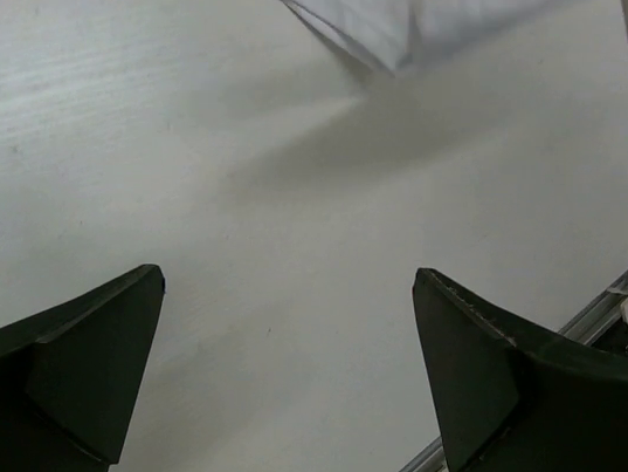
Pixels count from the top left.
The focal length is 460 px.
Relative to the camera, the spot at pixel (x=492, y=313) sits at a depth of 10 cm.
The depth at the spot at pixel (x=339, y=294) is 38 cm.
The distance between the lens and the spot at pixel (x=565, y=159) is 53 cm.
The distance from the camera to the spot at pixel (x=59, y=326) comes out to 9 cm.
Of the two, the spot at pixel (x=537, y=330) and the spot at pixel (x=81, y=49), the one nearest the camera is the spot at pixel (x=537, y=330).
The z-distance from the camera to the spot at pixel (x=557, y=294) is 53 cm.
